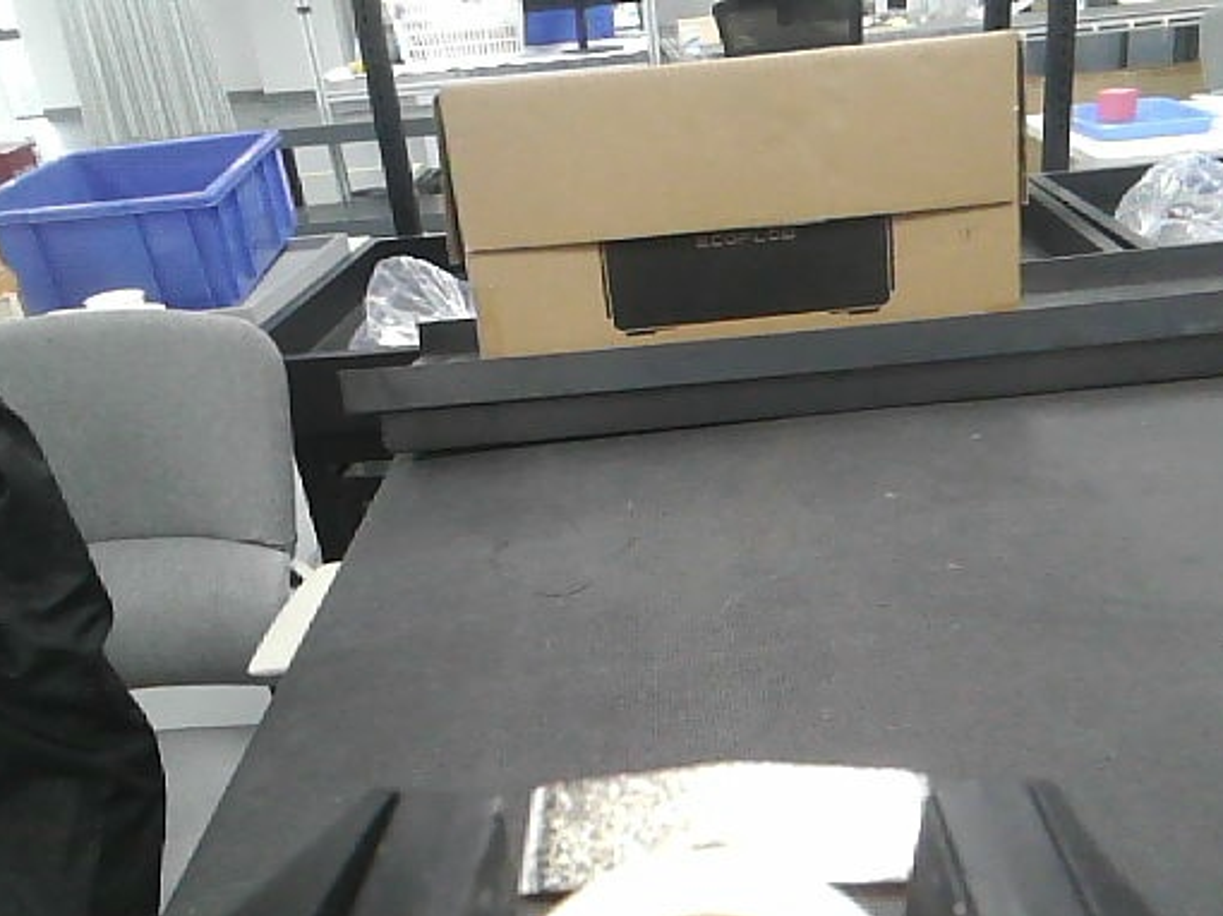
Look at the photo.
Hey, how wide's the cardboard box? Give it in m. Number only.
0.22

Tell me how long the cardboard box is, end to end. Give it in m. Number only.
0.47

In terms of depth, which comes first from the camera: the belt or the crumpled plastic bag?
belt

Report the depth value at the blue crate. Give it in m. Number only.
1.51

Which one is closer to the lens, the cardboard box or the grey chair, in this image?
cardboard box

